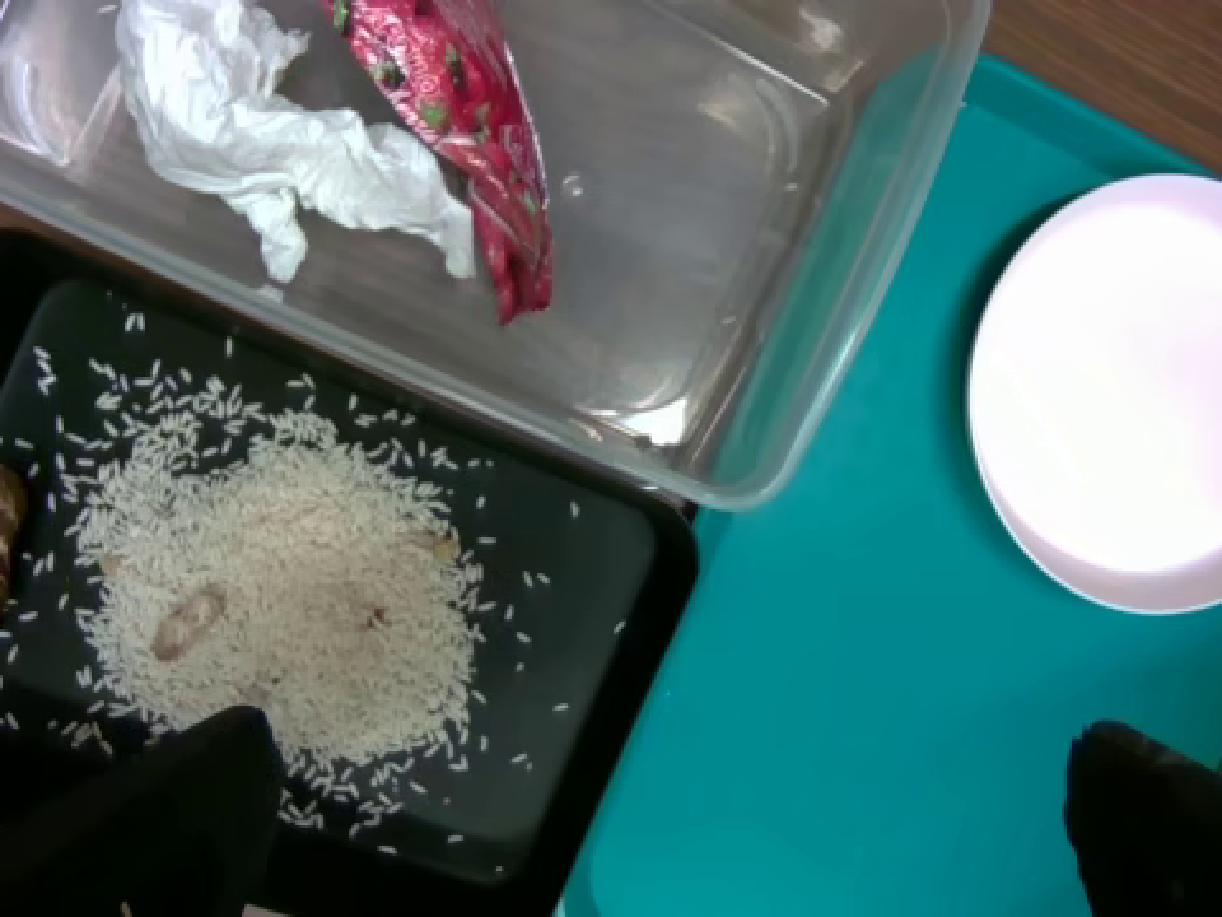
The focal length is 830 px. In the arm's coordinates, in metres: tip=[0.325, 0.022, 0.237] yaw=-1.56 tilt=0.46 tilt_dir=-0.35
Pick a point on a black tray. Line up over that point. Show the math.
Black tray: at (16, 294)
Going straight down, the gripper lands at: (574, 525)
Offset right in the image ~ -0.198 m
Offset up in the image ~ 0.086 m
Image right, in the arm's axes = (cos(yaw), sin(yaw)) = (cos(-1.56), sin(-1.56)) = (0.011, -1.000)
Image up, in the arm's axes = (-sin(yaw), cos(yaw)) = (1.000, 0.011)
Move = offset right * image right + offset up * image up = -0.198 * (0.011, -1.000) + 0.086 * (1.000, 0.011) = (0.084, 0.199) m
New position = tip + move = (0.325, 0.022) + (0.084, 0.199) = (0.409, 0.221) m
Length of the move = sqrt(0.084**2 + 0.199**2) = 0.216 m
Lined up before moving (within 0.02 m)? 0.216 >= 0.02, so no
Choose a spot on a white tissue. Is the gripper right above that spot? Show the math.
White tissue: at (235, 143)
Going straight down, the gripper lands at: (574, 525)
Offset right in the image ~ -0.112 m
Offset up in the image ~ 0.130 m
Image right, in the arm's axes = (cos(yaw), sin(yaw)) = (cos(-1.56), sin(-1.56)) = (0.011, -1.000)
Image up, in the arm's axes = (-sin(yaw), cos(yaw)) = (1.000, 0.011)
Move = offset right * image right + offset up * image up = -0.112 * (0.011, -1.000) + 0.130 * (1.000, 0.011) = (0.129, 0.113) m
New position = tip + move = (0.325, 0.022) + (0.129, 0.113) = (0.454, 0.135) m
Length of the move = sqrt(0.129**2 + 0.113**2) = 0.171 m
Lined up (within 0.02 m)? 0.171 >= 0.02, so no
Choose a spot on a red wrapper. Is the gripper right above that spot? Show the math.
Red wrapper: at (428, 42)
Going straight down, the gripper lands at: (574, 525)
Offset right in the image ~ -0.052 m
Offset up in the image ~ 0.171 m
Image right, in the arm's axes = (cos(yaw), sin(yaw)) = (cos(-1.56), sin(-1.56)) = (0.011, -1.000)
Image up, in the arm's axes = (-sin(yaw), cos(yaw)) = (1.000, 0.011)
Move = offset right * image right + offset up * image up = -0.052 * (0.011, -1.000) + 0.171 * (1.000, 0.011) = (0.170, 0.054) m
New position = tip + move = (0.325, 0.022) + (0.170, 0.054) = (0.495, 0.076) m
Length of the move = sqrt(0.170**2 + 0.054**2) = 0.178 m
Lined up (within 0.02 m)? 0.178 >= 0.02, so no
